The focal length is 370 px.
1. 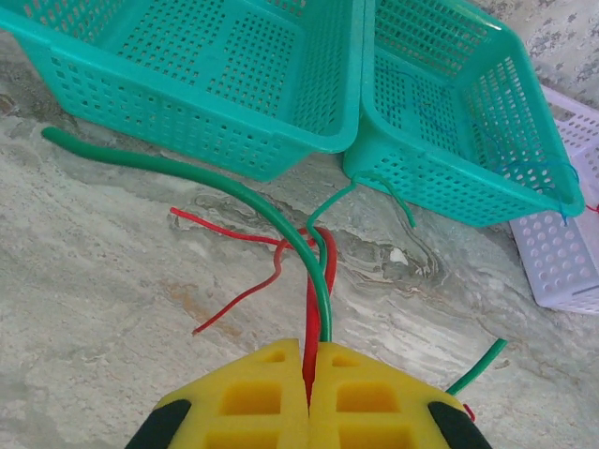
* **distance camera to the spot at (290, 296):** 31.0 centimeters
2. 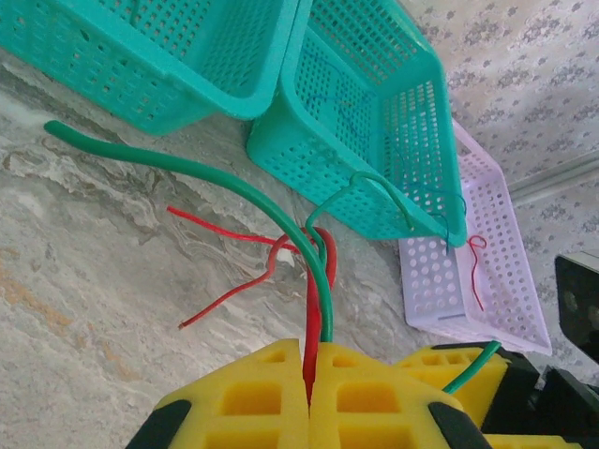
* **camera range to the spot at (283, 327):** 31.9 centimeters
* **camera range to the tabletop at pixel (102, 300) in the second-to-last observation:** 25.4 centimeters
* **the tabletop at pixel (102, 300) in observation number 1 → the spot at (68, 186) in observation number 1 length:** 9.6 centimeters
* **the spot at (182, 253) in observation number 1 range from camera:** 29.2 centimeters
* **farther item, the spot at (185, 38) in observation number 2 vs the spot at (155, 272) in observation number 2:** the spot at (185, 38) in observation number 2
